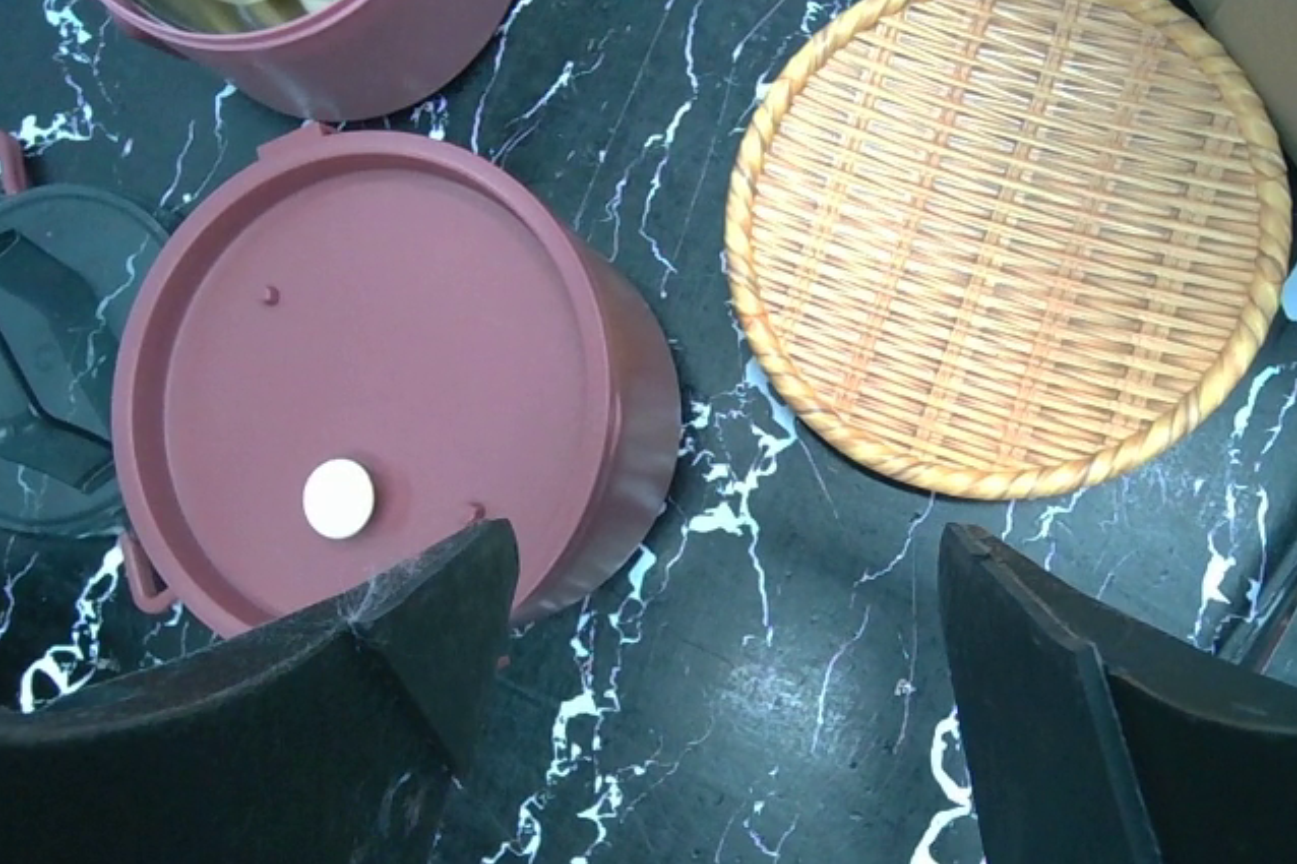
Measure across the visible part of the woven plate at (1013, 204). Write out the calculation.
Real span ≈ 17.7 cm
Edge pixels: (726, 228), (1287, 228)
Span in pixels = 1287 − 726 = 561 px
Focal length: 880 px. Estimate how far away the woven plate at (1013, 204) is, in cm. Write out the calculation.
Distance from the camera = focal length × real span ÷ span in pixels = 880 × 17.7 ÷ 561 = 27.8 cm
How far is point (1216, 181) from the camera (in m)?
0.28
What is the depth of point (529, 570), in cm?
22.7
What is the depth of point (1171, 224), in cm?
28.4
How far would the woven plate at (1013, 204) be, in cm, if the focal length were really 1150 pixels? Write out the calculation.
Distance from the camera = focal length × real span ÷ span in pixels = 1150 × 17.7 ÷ 561 = 36.3 cm
